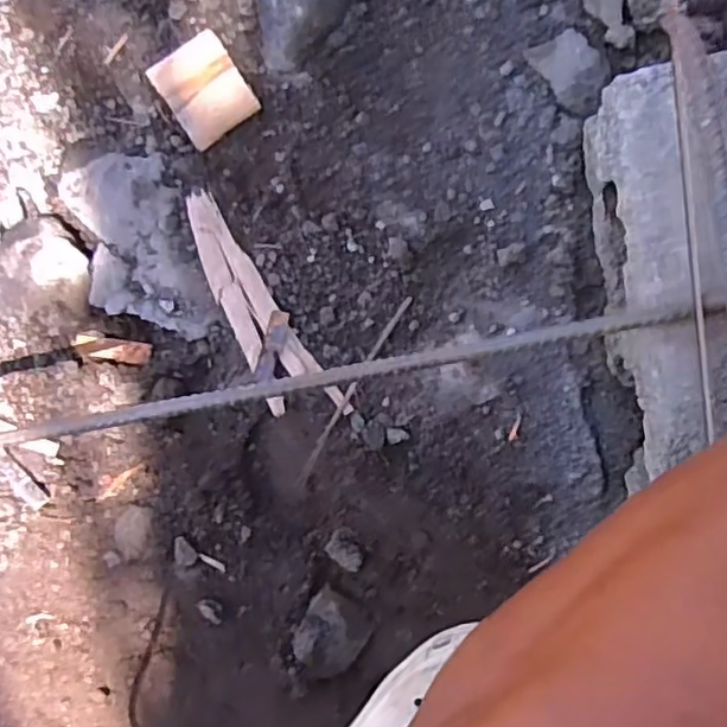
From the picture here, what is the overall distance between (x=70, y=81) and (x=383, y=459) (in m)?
0.356

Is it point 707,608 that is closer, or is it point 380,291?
point 707,608

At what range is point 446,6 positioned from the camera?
1.694 feet

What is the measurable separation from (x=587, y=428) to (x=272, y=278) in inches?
10.03

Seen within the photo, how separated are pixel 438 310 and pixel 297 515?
0.615ft

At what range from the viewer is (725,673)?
0.162 metres

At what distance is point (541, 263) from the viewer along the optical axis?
51.2 centimetres

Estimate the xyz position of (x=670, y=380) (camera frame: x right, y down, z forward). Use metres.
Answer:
(0.172, 0.011, 0.399)

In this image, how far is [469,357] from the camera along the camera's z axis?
0.512 metres

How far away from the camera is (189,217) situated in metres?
0.539

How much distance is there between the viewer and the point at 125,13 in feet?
1.761

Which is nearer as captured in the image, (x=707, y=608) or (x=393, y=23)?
(x=707, y=608)

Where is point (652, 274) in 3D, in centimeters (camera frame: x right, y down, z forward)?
(16.0, -4.7, 39.8)

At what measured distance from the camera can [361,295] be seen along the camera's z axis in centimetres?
52.9

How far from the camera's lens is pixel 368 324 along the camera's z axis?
52.8 cm

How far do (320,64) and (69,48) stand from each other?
7.24 inches

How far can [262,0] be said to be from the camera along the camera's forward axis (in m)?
0.527

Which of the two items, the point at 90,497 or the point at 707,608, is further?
the point at 90,497

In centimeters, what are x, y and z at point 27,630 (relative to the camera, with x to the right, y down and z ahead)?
(-25.9, 20.8, 54.7)

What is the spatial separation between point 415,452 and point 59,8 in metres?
0.410

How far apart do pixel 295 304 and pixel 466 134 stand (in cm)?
17.0
